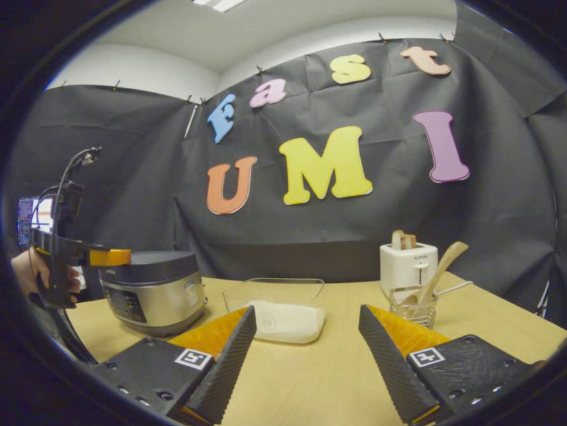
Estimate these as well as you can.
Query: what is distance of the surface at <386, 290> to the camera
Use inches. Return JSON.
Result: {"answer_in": 20.9}
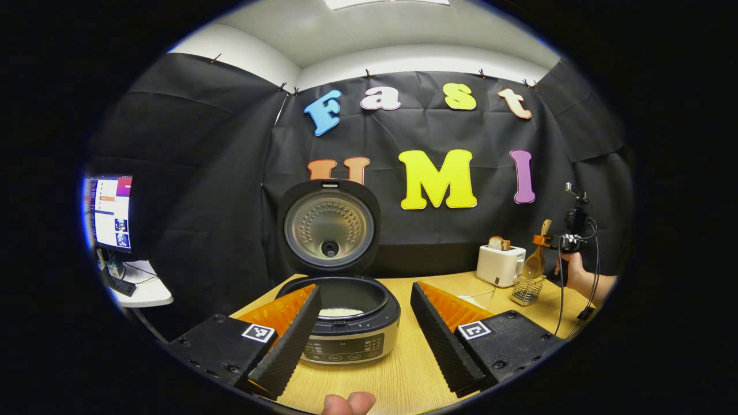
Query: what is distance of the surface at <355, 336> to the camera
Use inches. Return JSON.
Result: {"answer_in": 7.3}
